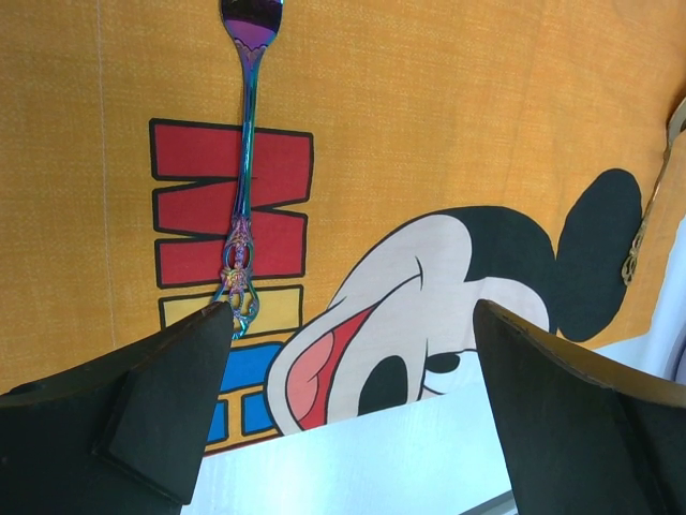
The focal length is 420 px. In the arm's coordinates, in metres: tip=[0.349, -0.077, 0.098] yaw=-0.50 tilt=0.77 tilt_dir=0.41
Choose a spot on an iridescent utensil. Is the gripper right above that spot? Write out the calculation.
Iridescent utensil: pixel (251, 20)
Going straight down, the gripper lands at: (273, 257)
Gap right in the image ~ -0.006 m
Gap up in the image ~ 0.107 m
Image right, in the arm's axes = (cos(yaw), sin(yaw)) = (cos(-0.50), sin(-0.50)) = (0.878, -0.479)
Image up, in the arm's axes = (-sin(yaw), cos(yaw)) = (0.479, 0.878)
Move = gap right * image right + gap up * image up = -0.006 * (0.878, -0.479) + 0.107 * (0.479, 0.878) = (0.046, 0.097) m
Target = tip + move = (0.349, -0.077) + (0.046, 0.097) = (0.395, 0.020) m
Distance to move = sqrt(0.046**2 + 0.097**2) = 0.107 m
Lined up (within 0.02 m)? 0.107 >= 0.02, so no
